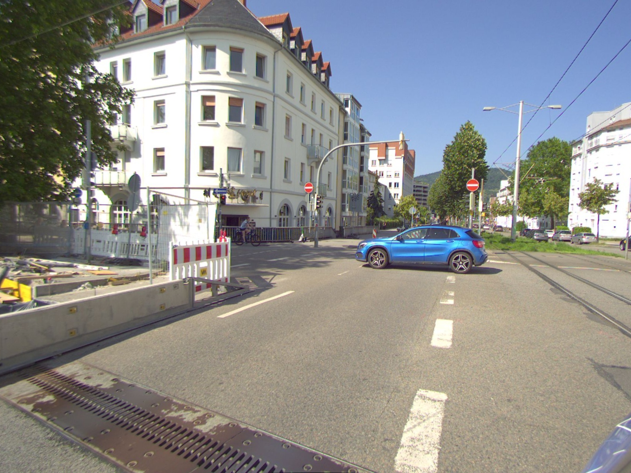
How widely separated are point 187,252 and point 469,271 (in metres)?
8.96

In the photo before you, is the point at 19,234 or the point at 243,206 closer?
the point at 19,234

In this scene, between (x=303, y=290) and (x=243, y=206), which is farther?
(x=243, y=206)

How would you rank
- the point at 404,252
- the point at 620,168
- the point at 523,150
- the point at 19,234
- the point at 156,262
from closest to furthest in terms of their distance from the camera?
the point at 156,262 → the point at 404,252 → the point at 19,234 → the point at 523,150 → the point at 620,168

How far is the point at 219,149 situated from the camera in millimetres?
27430

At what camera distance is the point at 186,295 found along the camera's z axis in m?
6.44

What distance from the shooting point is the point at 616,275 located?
41.2 ft

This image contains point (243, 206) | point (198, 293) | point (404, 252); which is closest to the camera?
point (198, 293)

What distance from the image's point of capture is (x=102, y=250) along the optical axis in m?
13.9

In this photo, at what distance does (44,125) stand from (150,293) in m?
12.3

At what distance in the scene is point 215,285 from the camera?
7367 millimetres

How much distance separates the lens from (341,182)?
46.8 m

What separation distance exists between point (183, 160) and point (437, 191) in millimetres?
46503

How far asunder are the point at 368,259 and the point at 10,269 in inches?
390

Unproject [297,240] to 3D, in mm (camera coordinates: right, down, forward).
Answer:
(-1212, 229, 25846)

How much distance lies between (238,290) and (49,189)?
994cm

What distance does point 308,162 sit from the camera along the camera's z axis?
36300mm

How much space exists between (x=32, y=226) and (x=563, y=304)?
658 inches

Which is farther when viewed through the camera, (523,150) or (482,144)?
(523,150)

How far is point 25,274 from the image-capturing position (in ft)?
27.9

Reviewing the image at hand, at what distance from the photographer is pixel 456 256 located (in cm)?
1249

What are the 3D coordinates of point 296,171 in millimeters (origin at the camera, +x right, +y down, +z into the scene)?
(-1622, -5473, 34075)

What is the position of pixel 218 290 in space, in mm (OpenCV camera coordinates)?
(-1886, 1012, 7599)
